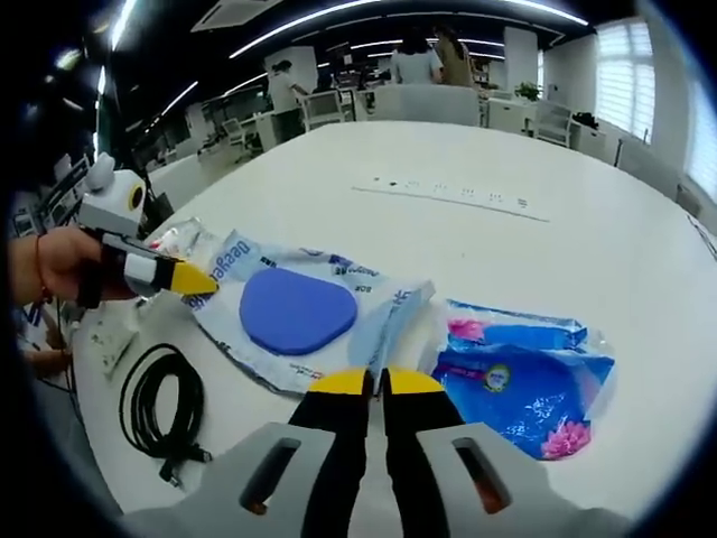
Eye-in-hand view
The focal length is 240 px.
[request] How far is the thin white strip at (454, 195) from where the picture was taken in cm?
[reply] Its depth is about 30.8 cm.
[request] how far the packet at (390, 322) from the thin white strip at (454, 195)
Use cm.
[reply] Roughly 23.0 cm.
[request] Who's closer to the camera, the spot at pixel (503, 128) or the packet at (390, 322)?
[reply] That would be the packet at (390, 322).
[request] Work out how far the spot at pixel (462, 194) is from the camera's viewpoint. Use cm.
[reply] The camera is 30.9 cm from the spot at pixel (462, 194).
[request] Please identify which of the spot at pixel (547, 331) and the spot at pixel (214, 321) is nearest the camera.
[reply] The spot at pixel (547, 331) is closer.
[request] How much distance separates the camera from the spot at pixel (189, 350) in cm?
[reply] About 16.5 cm.
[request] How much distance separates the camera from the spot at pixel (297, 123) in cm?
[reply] 297.8 cm.
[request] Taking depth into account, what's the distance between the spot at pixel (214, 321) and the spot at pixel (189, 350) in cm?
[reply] approx 4.3 cm
